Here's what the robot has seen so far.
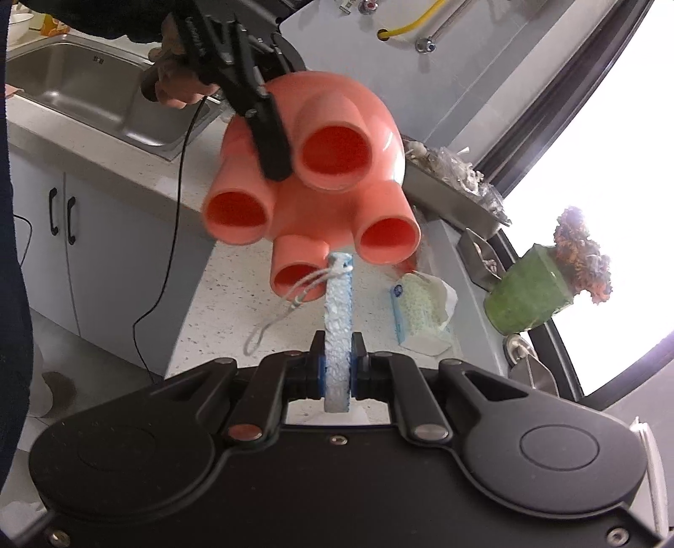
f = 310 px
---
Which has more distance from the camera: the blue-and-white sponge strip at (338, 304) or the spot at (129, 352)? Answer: the spot at (129, 352)
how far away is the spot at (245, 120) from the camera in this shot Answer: 15.8 centimeters
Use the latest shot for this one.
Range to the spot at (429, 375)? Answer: 8.9 centimeters
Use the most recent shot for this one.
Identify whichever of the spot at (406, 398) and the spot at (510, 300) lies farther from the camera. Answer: the spot at (510, 300)
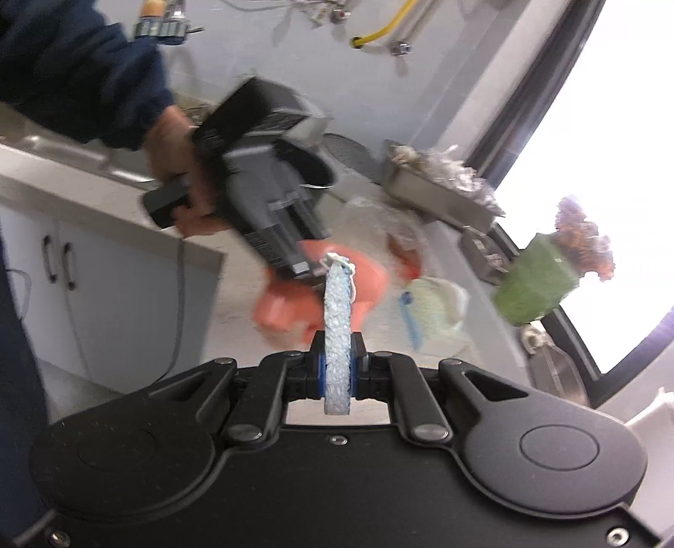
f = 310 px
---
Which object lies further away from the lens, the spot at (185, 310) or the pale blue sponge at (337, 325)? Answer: the spot at (185, 310)
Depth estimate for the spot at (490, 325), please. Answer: 49.2 centimeters
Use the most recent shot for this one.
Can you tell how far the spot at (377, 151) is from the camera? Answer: 95.1 centimeters
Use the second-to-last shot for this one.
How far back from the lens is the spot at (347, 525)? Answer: 3.4 centimeters
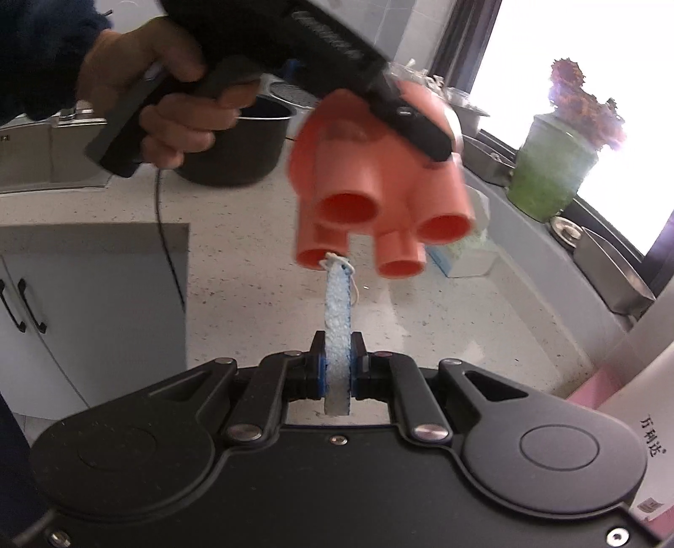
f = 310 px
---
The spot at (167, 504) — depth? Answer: 3.2 centimeters
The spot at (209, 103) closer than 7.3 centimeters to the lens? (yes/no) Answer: no
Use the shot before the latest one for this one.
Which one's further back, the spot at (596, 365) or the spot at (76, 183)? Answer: the spot at (596, 365)
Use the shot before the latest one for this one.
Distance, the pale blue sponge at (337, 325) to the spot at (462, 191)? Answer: 65.6 centimeters
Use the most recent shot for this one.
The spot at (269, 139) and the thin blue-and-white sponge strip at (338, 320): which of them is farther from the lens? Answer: the spot at (269, 139)
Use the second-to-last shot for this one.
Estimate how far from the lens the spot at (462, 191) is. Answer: 67.2 centimeters
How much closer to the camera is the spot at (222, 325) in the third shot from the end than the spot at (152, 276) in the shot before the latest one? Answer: 12.8 centimeters
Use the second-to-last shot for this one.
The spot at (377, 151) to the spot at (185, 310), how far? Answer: 73.1 centimeters
